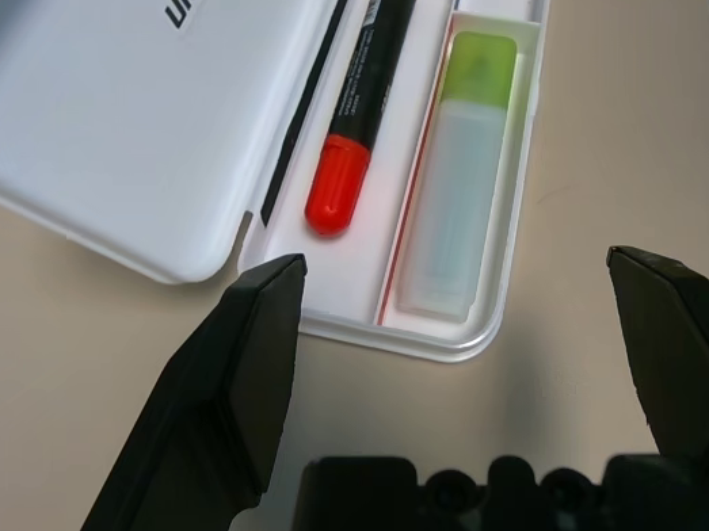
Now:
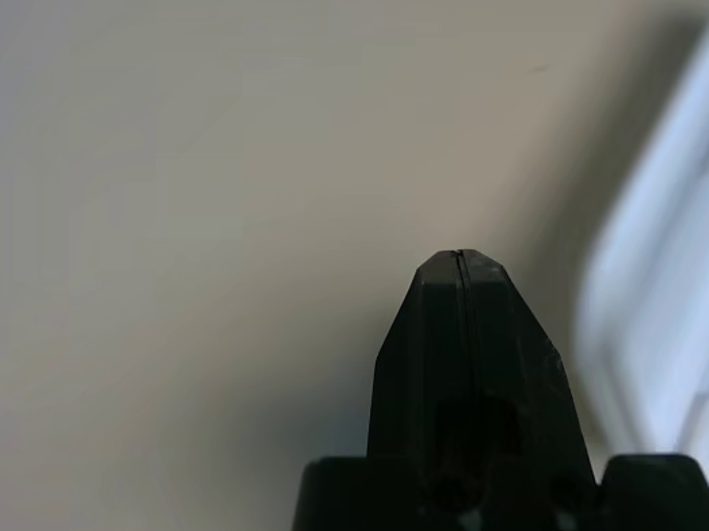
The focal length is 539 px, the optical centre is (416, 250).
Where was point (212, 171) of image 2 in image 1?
out of view
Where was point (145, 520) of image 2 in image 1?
out of view
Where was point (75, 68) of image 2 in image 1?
out of view
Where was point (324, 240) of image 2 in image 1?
out of view
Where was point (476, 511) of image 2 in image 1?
on the gripper
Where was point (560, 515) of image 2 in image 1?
on the gripper
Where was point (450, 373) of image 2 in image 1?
on the gripper
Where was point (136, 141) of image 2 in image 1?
out of view
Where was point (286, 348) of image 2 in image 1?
out of view
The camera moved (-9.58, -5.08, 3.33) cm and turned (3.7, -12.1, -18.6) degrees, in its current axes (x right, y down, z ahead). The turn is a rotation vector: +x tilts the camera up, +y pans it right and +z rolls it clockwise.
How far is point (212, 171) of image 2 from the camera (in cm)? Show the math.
Same point in image 1: out of view, so can't triangulate
Estimated depth ~ 20.4 cm
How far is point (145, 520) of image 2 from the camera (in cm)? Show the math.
Same point in image 1: out of view, so can't triangulate
Estimated depth ~ 14.9 cm
